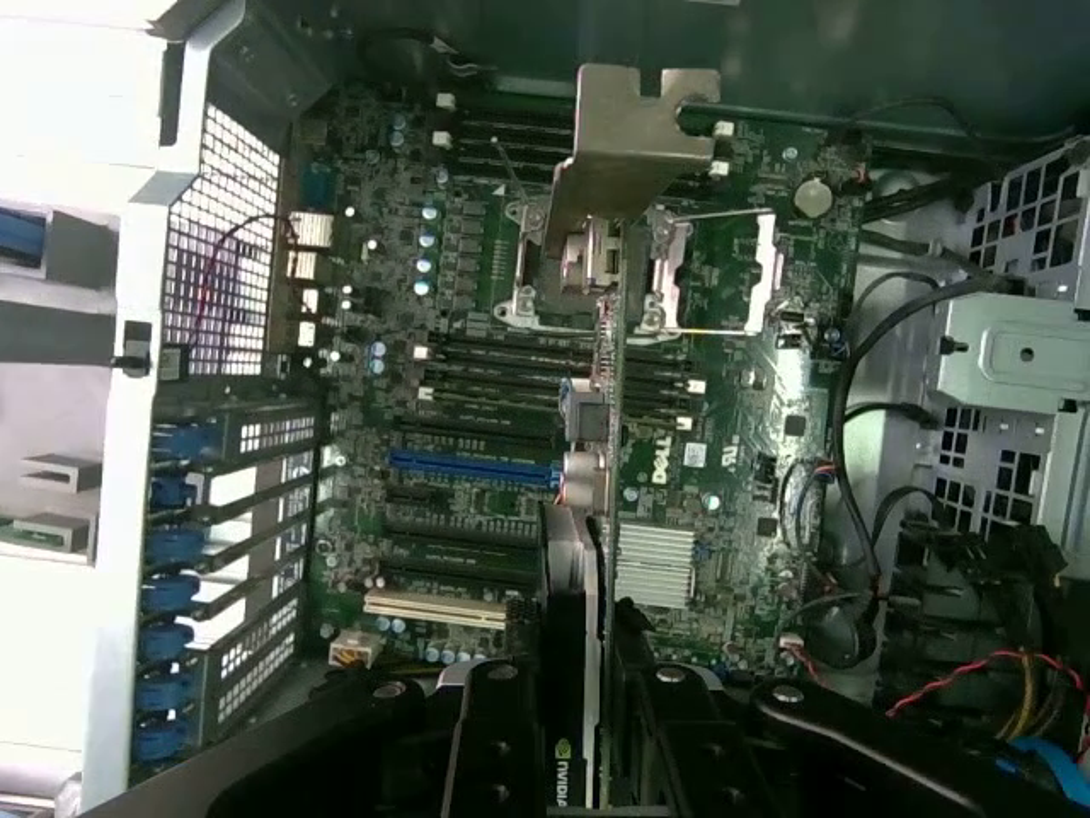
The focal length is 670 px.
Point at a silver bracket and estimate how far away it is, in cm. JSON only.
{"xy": [1015, 350], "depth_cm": 28.4}
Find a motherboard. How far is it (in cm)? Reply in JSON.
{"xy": [460, 345], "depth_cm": 37.4}
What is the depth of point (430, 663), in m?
0.386
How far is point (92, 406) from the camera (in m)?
0.401
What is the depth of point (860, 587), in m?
0.360
